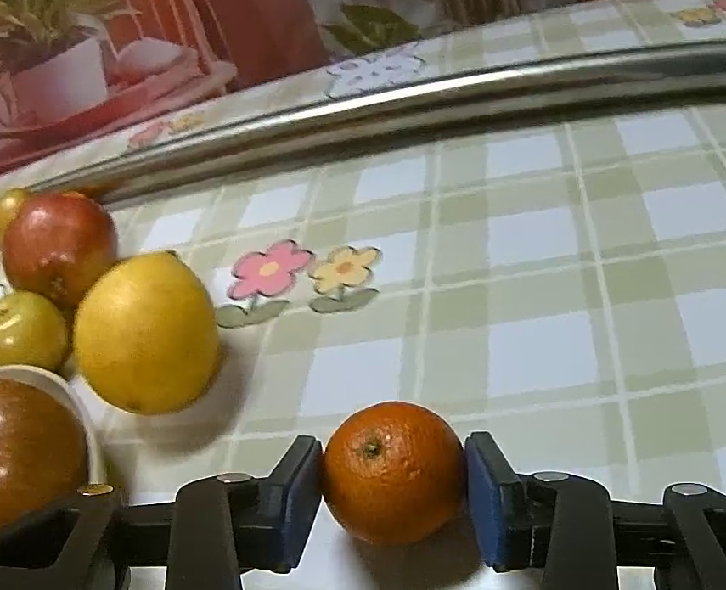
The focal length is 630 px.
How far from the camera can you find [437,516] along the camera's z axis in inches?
5.29

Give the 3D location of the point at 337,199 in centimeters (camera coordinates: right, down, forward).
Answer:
(-1.3, -4.8, 31.6)

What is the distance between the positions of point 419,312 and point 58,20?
26.20 inches

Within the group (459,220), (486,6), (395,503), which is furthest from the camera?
(486,6)

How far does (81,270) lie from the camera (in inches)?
11.85

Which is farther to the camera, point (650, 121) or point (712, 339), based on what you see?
point (650, 121)

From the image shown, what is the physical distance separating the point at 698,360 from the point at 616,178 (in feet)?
0.346

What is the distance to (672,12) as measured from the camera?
37.5 cm

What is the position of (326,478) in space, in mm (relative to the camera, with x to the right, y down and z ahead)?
(-8, 41, 139)

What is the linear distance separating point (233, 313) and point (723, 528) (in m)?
0.231

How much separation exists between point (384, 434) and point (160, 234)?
0.260 meters

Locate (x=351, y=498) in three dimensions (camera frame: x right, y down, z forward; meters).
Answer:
(-0.003, 0.044, 0.134)

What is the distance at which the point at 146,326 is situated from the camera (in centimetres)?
21.2

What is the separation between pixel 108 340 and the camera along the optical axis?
0.211 m

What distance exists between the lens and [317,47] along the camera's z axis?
68.2 cm

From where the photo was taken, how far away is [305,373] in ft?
0.767

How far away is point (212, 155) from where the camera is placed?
0.372 metres

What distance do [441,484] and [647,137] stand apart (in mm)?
212

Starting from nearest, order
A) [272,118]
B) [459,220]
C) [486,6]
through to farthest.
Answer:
[459,220] < [272,118] < [486,6]

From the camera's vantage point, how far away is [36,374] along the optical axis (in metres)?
0.244

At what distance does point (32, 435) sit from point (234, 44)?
1.990 feet

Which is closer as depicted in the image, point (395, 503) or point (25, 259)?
point (395, 503)
